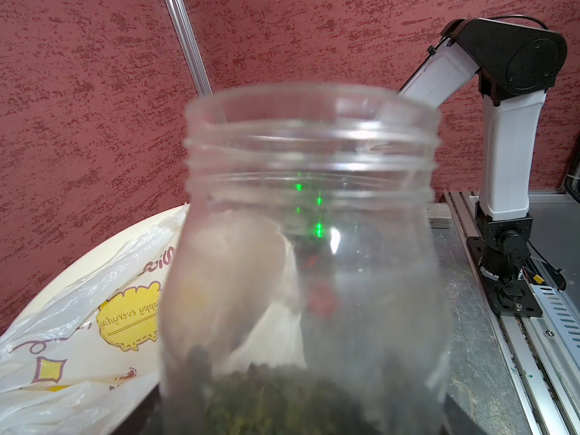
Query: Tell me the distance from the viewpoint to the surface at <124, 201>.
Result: 562mm
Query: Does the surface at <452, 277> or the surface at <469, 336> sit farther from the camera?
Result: The surface at <452, 277>
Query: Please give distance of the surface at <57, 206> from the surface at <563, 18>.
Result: 1073mm
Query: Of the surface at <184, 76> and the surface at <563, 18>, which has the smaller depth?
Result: The surface at <563, 18>
